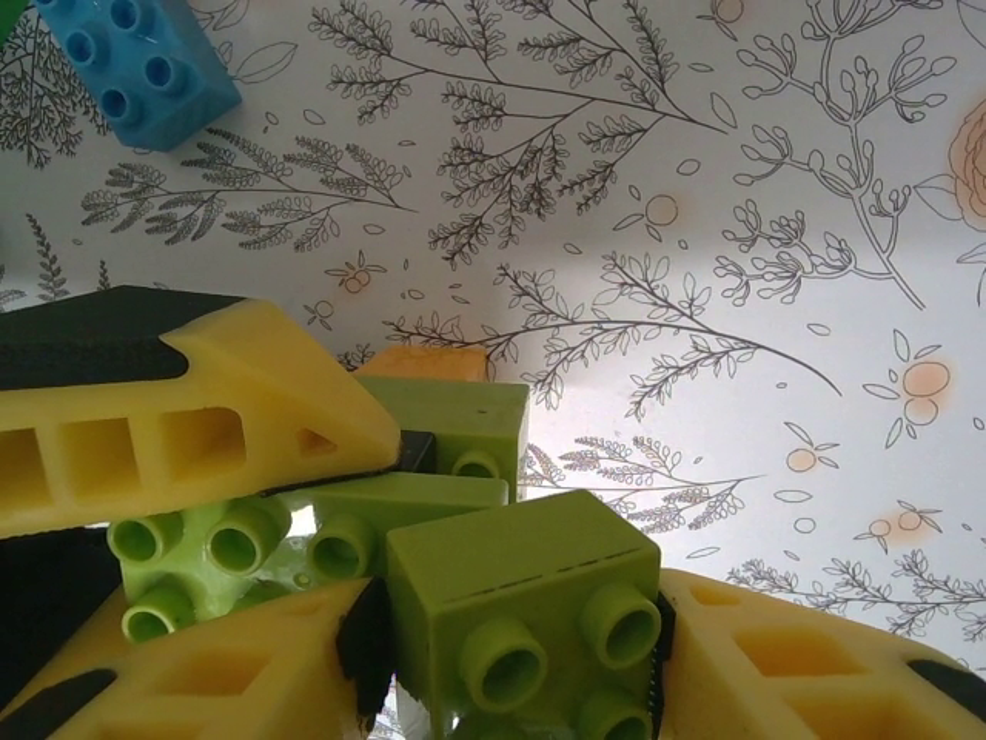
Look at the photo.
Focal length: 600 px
After rotating the image 360 degrees, does the orange brick near x=425, y=363 appear to the left of the blue brick near x=139, y=70?
A: yes B: no
B
If one person said the orange brick near x=425, y=363 is left of the blue brick near x=139, y=70 and another said the blue brick near x=139, y=70 is left of the orange brick near x=425, y=363, which claim would be wrong, the second claim or the first claim?
A: the first claim B: the second claim
A
A time-of-flight sensor at the camera times light round trips. Which gives the longer round trip: the separate lime-green lego brick near x=524, y=594 or the orange brick near x=425, y=363?
A: the separate lime-green lego brick B: the orange brick
B
